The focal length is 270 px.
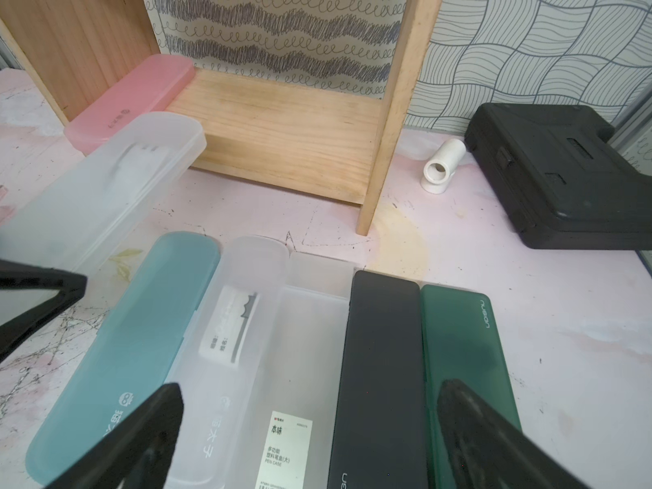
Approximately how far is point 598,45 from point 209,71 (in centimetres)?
58.8

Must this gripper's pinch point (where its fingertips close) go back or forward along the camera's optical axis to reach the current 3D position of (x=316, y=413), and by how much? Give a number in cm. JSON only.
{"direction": "forward", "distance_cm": 12.4}

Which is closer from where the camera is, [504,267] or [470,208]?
[504,267]

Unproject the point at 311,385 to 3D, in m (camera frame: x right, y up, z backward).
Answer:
(-0.013, -0.111, -0.234)

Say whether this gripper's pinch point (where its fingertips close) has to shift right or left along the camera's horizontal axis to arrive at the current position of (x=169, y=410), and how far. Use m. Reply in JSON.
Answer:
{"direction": "left", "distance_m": 0.046}

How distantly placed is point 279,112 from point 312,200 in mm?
125

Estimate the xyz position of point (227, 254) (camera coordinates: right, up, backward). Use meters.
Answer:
(-0.113, -0.010, -0.306)

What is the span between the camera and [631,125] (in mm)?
483

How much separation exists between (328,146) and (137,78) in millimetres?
289

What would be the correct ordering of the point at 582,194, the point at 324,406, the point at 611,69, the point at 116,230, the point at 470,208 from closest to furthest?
the point at 116,230 < the point at 324,406 < the point at 582,194 < the point at 470,208 < the point at 611,69

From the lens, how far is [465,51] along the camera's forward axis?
44.5cm

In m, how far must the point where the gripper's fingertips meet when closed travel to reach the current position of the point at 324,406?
0.148

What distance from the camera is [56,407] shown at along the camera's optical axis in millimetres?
210

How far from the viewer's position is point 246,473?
0.633 feet

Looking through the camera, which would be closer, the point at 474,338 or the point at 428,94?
the point at 474,338

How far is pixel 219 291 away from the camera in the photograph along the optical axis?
0.278 metres

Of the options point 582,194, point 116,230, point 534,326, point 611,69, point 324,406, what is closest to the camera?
point 116,230

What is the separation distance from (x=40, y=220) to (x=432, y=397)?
1.062ft

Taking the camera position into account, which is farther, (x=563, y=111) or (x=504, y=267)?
(x=563, y=111)

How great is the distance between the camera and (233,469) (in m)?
0.194

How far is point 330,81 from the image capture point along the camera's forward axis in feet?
1.636

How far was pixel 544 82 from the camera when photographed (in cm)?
46.8

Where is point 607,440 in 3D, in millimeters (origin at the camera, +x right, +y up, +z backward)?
(241, -157, -256)

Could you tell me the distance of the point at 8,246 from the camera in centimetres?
16.5

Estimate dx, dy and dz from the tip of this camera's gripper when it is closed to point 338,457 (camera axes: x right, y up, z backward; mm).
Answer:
(15, -95, -108)

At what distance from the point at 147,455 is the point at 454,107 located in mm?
594

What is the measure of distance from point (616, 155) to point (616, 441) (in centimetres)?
33.2
